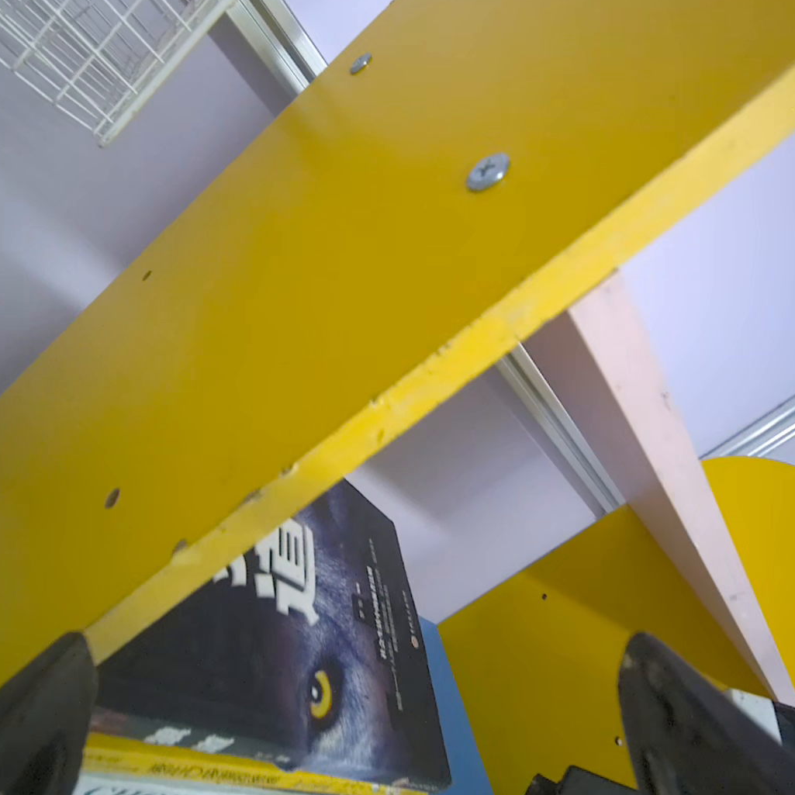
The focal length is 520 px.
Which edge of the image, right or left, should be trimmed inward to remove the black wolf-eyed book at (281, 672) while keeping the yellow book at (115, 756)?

Right

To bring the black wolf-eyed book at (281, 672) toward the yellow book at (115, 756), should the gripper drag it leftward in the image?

Yes

